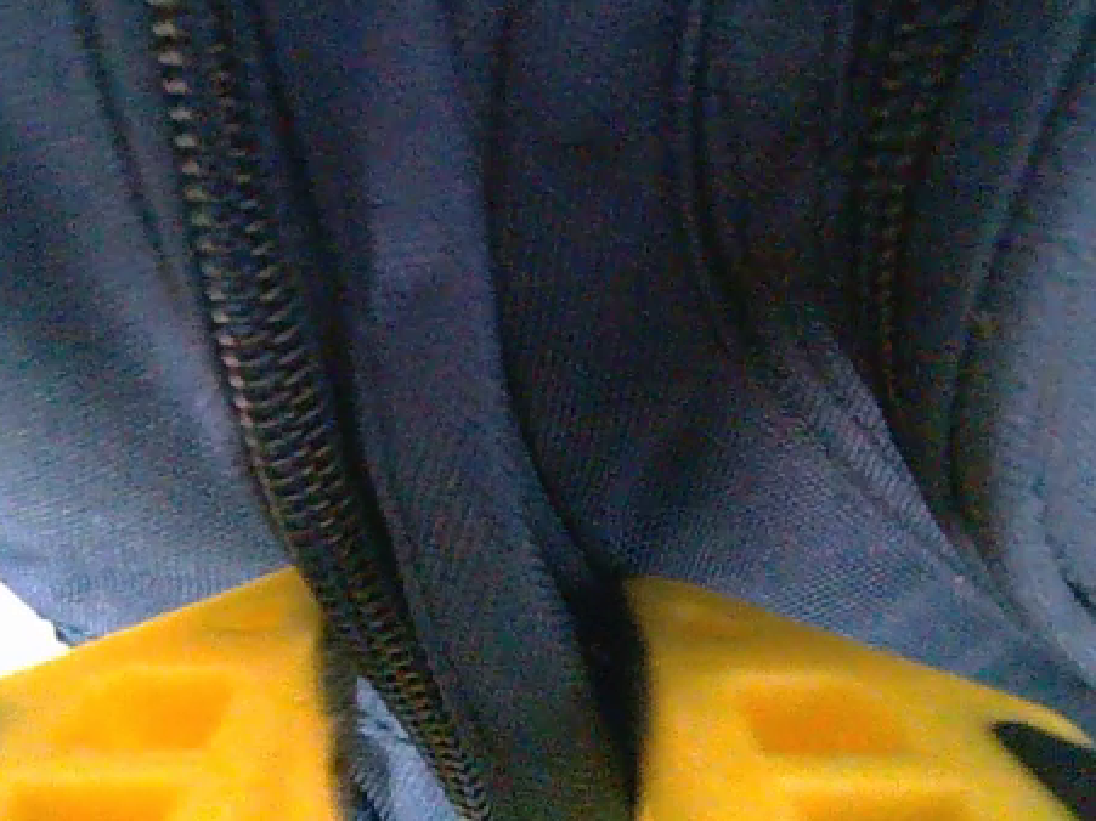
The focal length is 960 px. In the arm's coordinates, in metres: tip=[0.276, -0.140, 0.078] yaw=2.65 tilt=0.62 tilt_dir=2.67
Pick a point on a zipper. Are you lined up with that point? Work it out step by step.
Zipper: pixel (227, 336)
Where the gripper would land if lowered straight down: (485, 619)
Error right in the image ≈ -0.018 m
Error up in the image ≈ 0.034 m
Image right, in the arm's axes = (cos(yaw), sin(yaw)) = (cos(2.65), sin(2.65)) = (-0.882, 0.472)
Image up, in the arm's axes = (-sin(yaw), cos(yaw)) = (-0.472, -0.882)
Move = error right × image right + error up × image up = -0.018 × (-0.882, 0.472) + 0.034 × (-0.472, -0.882) = (0.000, -0.038) m
Target = tip + move = (0.276, -0.140) + (0.000, -0.038) = (0.276, -0.178) m
Length of the move = √(0.000² + (-0.038)²) = 0.038 m
Lined up (within 0.02 m)? 0.038 ≥ 0.02, so no
